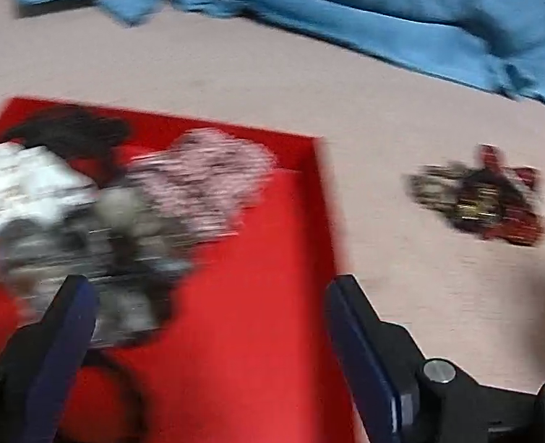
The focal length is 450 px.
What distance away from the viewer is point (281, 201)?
0.31 meters

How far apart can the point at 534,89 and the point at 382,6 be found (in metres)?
0.26

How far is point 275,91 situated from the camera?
414 mm

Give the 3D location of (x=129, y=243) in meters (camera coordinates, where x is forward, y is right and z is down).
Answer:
(0.206, -0.068, 0.012)

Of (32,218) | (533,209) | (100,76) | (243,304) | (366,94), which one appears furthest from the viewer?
(366,94)

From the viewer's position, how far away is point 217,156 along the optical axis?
0.942 feet

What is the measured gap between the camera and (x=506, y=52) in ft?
1.86

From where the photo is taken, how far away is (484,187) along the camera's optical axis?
1.122ft

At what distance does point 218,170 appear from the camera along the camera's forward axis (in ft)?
0.92

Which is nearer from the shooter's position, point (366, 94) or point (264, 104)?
point (264, 104)

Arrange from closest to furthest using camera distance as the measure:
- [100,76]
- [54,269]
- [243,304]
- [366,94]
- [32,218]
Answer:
[54,269] < [32,218] < [243,304] < [100,76] < [366,94]

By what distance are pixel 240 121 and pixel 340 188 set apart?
10.5 cm

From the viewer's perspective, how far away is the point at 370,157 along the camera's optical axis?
37.6 cm

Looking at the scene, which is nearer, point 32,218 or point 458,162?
point 32,218

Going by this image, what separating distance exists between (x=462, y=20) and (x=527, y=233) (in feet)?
1.15

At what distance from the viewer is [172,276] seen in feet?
0.68

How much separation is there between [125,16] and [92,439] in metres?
0.44

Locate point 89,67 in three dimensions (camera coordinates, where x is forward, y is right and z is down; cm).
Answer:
(37.7, -17.3, -14.5)

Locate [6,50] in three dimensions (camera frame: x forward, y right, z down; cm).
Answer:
(37.2, -27.2, -17.2)

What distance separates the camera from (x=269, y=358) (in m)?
0.23

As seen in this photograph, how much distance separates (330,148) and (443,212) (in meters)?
0.11

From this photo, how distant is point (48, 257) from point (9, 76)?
0.865 ft

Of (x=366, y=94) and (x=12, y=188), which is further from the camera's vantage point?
(x=366, y=94)
